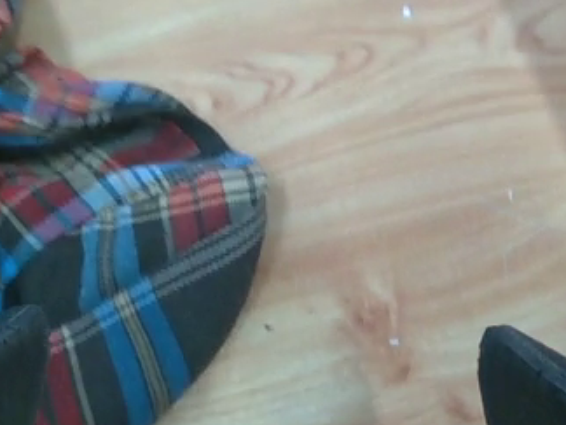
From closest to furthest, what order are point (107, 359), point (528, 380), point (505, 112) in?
point (528, 380) < point (107, 359) < point (505, 112)

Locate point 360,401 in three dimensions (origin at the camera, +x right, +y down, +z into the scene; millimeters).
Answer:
(22, 54, 216)

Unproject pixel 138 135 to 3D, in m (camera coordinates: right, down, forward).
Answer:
(-0.046, -0.024, 0.239)

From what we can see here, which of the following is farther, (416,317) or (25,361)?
(416,317)

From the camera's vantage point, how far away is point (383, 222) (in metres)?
0.24

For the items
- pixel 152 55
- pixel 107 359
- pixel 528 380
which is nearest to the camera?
pixel 528 380

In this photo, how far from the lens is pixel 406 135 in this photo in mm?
250

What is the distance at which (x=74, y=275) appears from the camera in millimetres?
221

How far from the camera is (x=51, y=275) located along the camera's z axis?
0.22 meters

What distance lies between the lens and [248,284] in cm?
22.4

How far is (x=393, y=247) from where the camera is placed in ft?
0.77

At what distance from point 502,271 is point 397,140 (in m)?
0.06

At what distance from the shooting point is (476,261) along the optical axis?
0.750 feet

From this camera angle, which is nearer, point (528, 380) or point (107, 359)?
point (528, 380)

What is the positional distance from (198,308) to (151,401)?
0.03m

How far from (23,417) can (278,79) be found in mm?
161

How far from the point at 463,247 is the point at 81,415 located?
123mm

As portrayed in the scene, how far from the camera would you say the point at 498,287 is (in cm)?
22.4

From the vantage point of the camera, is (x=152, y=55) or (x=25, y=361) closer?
(x=25, y=361)

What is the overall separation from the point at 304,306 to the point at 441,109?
0.08m

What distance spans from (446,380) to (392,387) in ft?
0.05

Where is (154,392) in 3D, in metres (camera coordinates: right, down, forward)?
(-0.037, 0.052, 0.214)

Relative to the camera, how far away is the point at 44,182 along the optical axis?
0.22m
